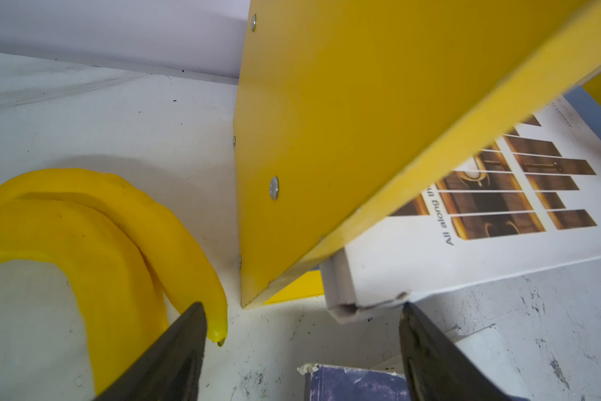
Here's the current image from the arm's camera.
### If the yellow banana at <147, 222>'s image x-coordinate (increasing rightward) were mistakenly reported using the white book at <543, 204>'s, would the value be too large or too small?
too large

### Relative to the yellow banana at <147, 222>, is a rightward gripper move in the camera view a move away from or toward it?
away from

